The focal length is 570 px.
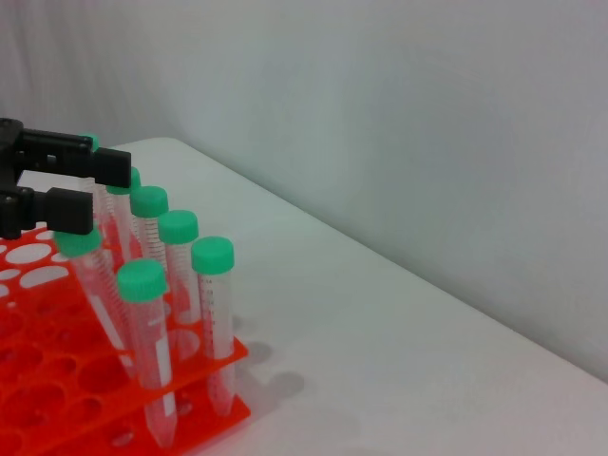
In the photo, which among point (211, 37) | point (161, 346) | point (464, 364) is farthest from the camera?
point (211, 37)

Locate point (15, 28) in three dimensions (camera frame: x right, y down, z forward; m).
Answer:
(-0.548, -0.373, 1.078)

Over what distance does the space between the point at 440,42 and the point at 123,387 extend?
304mm

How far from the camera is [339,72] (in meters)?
0.492

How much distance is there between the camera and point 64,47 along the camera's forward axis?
3.054ft

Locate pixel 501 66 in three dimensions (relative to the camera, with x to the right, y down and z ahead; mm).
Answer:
(125, -106, 379)

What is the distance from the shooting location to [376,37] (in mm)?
449

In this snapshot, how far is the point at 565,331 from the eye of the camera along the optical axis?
15.96 inches

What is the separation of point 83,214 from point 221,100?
0.410 meters

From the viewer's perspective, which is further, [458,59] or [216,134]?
[216,134]

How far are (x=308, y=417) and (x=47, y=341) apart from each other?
6.17 inches

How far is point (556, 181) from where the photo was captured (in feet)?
1.232

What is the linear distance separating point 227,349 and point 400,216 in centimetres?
23.5

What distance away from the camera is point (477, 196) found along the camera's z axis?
16.75 inches

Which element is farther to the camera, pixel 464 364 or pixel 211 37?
pixel 211 37

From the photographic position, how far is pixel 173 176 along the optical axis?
63.9 centimetres

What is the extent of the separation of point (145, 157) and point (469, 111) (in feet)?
1.354

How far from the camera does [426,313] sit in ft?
1.416

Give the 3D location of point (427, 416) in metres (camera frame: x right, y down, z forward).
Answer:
(0.069, 0.111, 0.345)

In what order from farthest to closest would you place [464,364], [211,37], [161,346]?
[211,37] → [464,364] → [161,346]

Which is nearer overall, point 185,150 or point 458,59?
point 458,59

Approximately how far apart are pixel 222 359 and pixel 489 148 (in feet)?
0.771

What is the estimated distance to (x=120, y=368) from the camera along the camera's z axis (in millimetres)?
315
